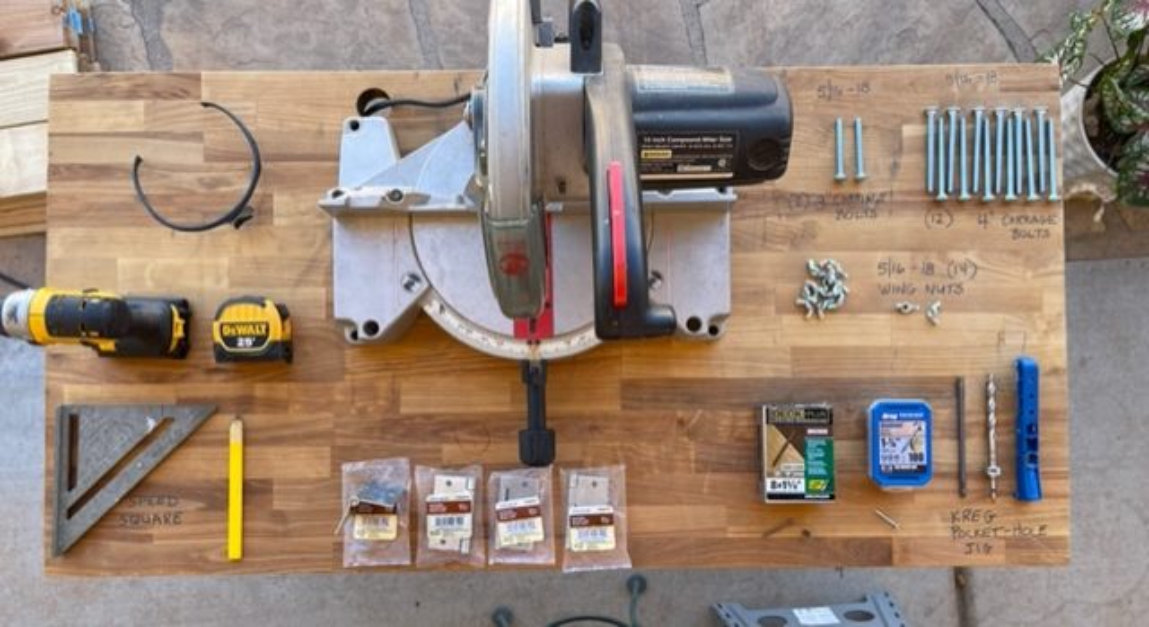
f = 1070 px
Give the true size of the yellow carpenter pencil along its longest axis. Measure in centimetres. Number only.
17

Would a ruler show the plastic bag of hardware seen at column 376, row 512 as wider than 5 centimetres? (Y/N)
Y

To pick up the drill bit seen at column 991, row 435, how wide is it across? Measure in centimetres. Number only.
1

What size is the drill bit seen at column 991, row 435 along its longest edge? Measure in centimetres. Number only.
15

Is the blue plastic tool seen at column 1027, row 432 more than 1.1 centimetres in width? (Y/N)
Y

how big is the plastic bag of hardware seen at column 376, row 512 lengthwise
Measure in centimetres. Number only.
12

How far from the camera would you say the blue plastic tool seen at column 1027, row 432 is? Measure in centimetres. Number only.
126

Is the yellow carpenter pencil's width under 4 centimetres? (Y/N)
Y

